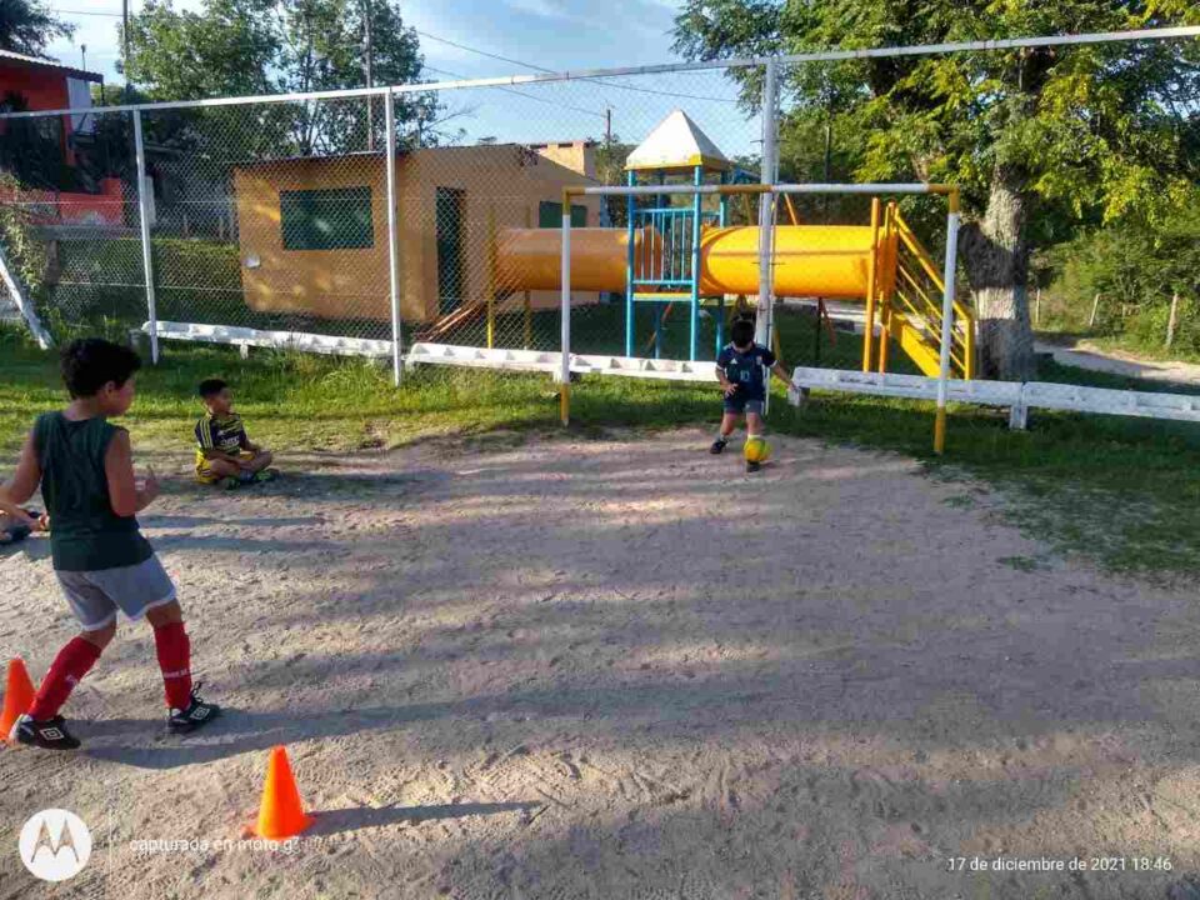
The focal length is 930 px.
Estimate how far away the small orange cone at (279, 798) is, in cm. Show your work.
Edge pixels: (284, 746), (263, 839)
True span ≈ 28.3 cm
Span in the image = √((284 - 263)² + (839 - 746)²) = 95 px
Distance from the camera = focal length × true span / span in the image = 930 × 28.3 / 95 = 277.0 cm
